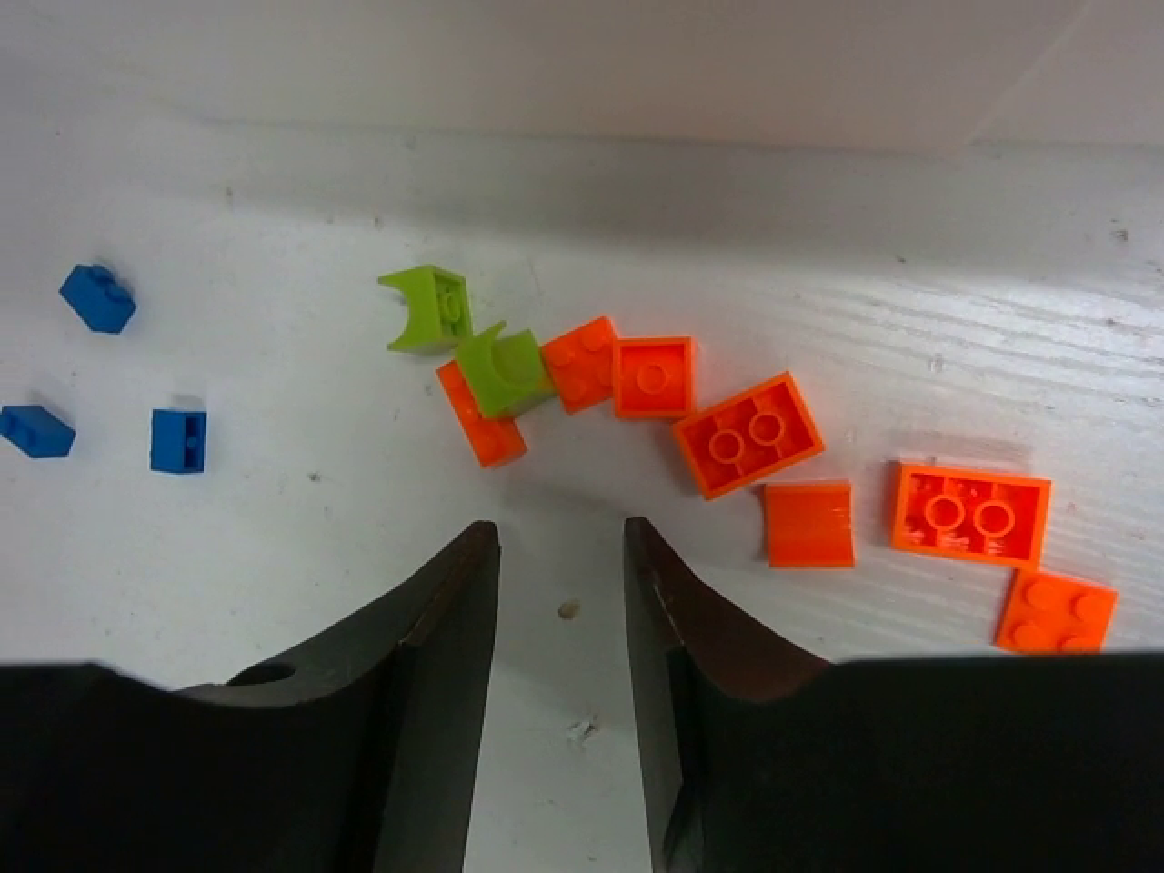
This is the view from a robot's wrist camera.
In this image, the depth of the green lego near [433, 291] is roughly 5.8 inches.
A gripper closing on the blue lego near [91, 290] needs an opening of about 0.5 inches.
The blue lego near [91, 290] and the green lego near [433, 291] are 4.0 inches apart.
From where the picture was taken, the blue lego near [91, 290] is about 7.2 inches away.
